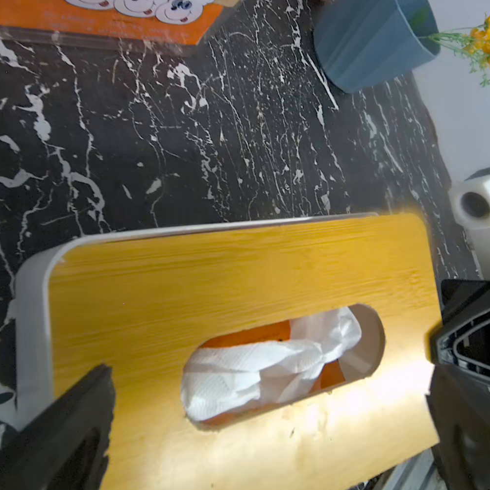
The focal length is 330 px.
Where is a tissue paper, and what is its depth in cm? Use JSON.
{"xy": [263, 373], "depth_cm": 15.5}
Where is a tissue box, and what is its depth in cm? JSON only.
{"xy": [122, 300], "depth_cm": 12.4}
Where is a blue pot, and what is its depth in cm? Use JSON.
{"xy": [367, 45], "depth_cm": 38.4}
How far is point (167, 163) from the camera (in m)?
0.25
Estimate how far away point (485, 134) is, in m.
0.65
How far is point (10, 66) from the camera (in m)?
0.20
